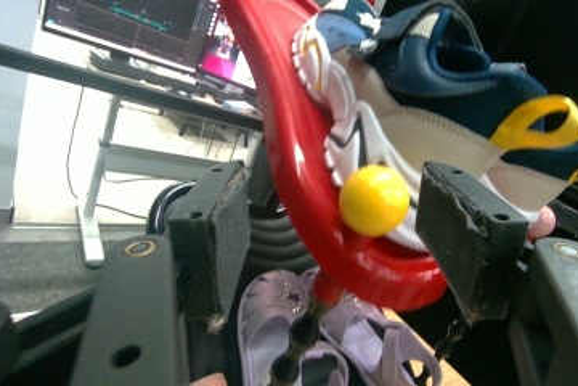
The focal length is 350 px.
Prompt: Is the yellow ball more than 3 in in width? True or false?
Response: False

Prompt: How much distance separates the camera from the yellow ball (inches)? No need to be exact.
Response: Around 6 in.

